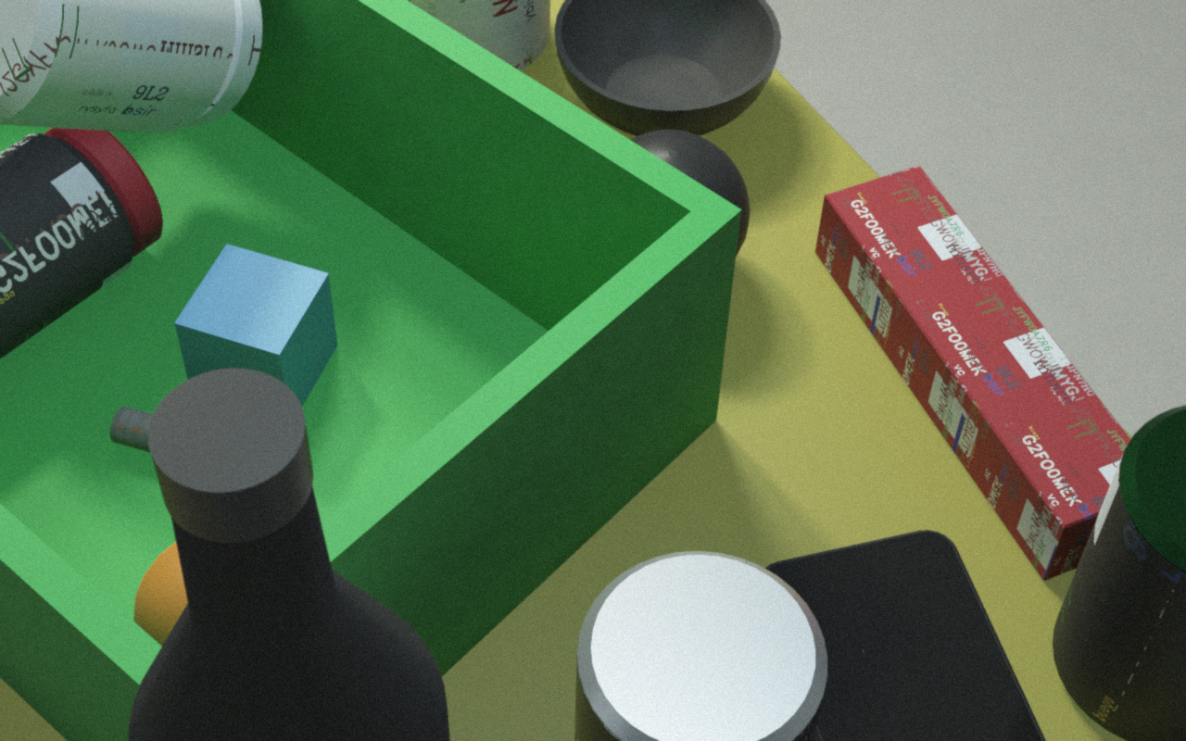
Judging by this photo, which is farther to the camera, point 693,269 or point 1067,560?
point 1067,560

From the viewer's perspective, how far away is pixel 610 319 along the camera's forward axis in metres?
0.62

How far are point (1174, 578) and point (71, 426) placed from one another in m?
0.41

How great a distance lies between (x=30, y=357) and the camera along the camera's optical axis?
756 mm

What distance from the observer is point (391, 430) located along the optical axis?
2.418 feet

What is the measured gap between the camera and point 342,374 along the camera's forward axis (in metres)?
0.75

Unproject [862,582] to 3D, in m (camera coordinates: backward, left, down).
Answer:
(-0.691, -0.098, 0.077)

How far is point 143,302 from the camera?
0.78m

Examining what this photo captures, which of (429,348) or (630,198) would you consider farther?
(429,348)

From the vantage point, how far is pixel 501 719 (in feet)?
2.17

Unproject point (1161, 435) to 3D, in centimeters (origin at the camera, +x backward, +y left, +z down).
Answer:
(-60.8, -18.3, 2.1)

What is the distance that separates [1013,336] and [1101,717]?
15.3 cm

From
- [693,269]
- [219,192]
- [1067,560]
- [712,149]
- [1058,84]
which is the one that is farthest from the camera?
[1058,84]

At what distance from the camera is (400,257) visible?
0.79m

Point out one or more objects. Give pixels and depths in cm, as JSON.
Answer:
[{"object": "box", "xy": [976, 361], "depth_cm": 72.2}, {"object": "jar", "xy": [67, 224], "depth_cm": 72.8}]

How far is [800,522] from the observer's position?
71.7 centimetres

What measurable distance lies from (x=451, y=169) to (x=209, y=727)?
36.9 centimetres

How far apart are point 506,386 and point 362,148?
21.9 cm
